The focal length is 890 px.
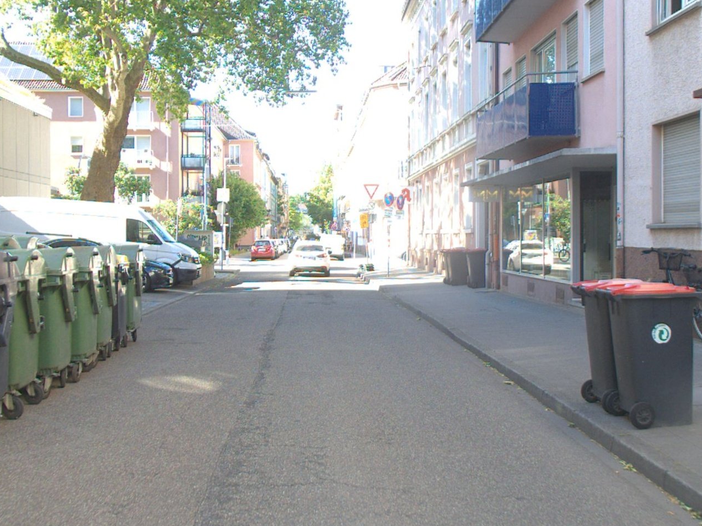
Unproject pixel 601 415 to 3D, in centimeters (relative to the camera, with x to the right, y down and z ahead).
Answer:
(212, 123, 761)

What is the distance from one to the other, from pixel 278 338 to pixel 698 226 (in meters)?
6.42

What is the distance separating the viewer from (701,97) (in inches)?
416

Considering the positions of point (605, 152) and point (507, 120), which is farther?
point (507, 120)

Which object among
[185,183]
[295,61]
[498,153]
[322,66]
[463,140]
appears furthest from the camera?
[185,183]

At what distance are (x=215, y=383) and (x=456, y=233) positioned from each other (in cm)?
2185

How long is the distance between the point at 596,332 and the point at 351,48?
30.8 meters

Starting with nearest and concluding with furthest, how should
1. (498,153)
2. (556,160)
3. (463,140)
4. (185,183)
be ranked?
(556,160) → (498,153) → (463,140) → (185,183)

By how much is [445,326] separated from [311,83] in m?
25.9

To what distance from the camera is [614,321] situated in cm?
755

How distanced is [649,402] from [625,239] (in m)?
7.88

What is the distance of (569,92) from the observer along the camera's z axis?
16712 mm

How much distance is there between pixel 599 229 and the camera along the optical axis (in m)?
18.4

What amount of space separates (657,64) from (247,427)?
882cm

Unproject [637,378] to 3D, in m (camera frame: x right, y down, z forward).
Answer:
(2.27, 0.87, 7.14)

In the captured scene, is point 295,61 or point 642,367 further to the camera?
point 295,61

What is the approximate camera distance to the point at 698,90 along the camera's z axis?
11.8 metres

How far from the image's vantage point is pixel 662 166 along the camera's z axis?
1328 centimetres

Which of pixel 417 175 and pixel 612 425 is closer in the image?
pixel 612 425

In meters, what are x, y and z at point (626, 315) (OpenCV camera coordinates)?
(2.19, 0.40, 7.13)

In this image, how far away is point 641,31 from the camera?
13.7m

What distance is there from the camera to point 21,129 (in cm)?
3812

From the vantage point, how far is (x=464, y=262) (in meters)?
27.2
